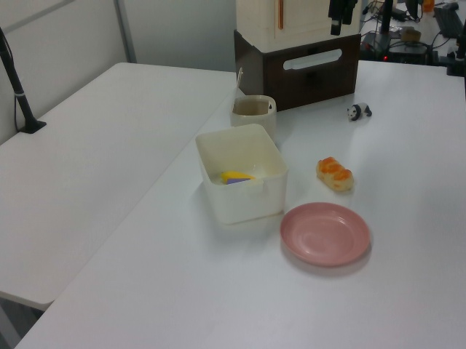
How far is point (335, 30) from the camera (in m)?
1.04
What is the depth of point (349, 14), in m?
1.10
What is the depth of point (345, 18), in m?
1.11
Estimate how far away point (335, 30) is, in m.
1.04
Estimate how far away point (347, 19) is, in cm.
110.8
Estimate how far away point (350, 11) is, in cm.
109.3
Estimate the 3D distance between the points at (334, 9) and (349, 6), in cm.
9.1
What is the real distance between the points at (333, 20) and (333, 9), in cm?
2.4
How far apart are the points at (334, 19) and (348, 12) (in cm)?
10.7
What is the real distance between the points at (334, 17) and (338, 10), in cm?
1.9
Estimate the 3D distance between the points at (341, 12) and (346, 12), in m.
0.10
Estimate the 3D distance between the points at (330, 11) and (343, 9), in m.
0.03
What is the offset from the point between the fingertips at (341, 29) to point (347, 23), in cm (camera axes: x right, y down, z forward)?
2.3, -2.4, 2.8
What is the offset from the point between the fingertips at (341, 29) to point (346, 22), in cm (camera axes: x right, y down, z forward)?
2.0, -2.6, 2.9
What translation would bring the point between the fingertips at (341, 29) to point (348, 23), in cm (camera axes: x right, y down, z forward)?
2.5, -2.3, 2.7
